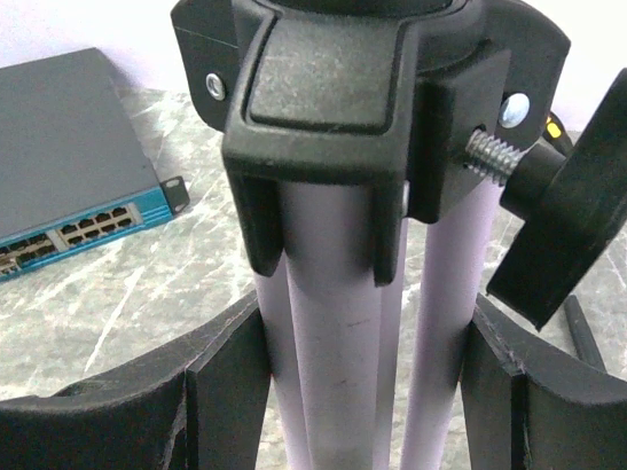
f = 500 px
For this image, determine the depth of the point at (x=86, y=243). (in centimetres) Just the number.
48.3
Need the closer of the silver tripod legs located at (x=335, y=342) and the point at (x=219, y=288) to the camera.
silver tripod legs located at (x=335, y=342)
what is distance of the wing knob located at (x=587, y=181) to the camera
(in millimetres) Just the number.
58
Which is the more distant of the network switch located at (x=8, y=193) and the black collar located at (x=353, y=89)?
network switch
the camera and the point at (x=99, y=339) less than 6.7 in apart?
No
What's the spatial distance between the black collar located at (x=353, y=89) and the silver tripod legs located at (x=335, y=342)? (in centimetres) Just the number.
4.6
